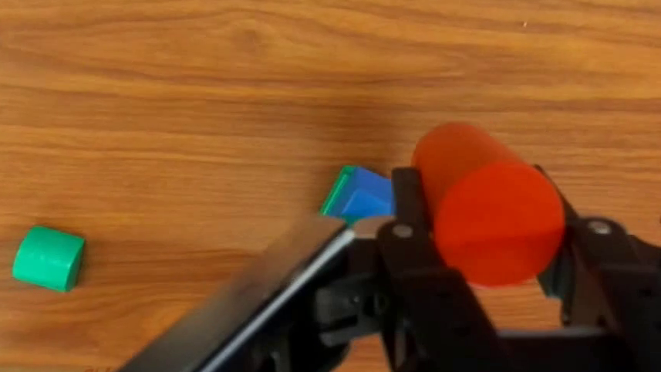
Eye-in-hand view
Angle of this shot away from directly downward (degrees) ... 26 degrees
